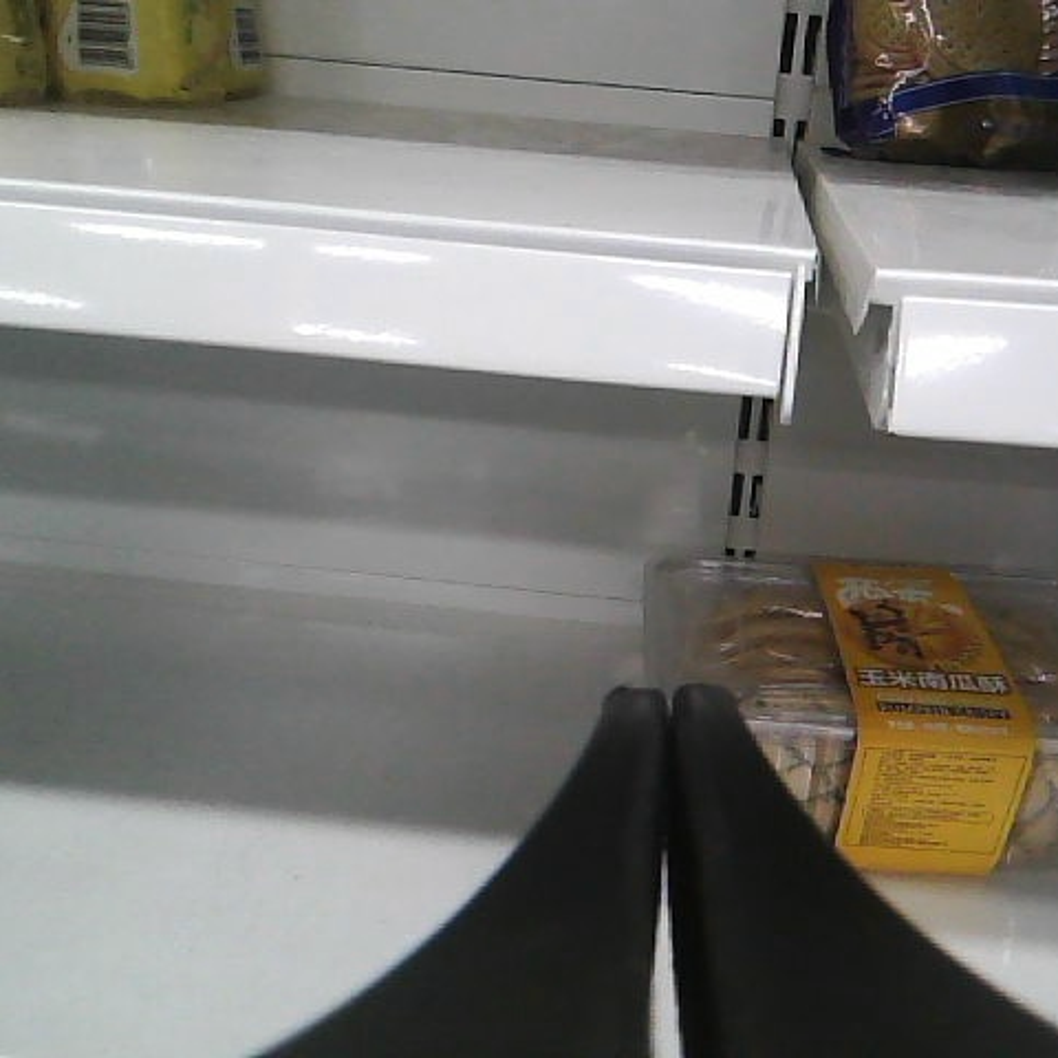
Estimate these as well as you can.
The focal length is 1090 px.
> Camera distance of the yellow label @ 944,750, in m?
0.442 m
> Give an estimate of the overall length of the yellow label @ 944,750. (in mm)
155 mm
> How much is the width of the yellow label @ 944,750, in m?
0.072 m
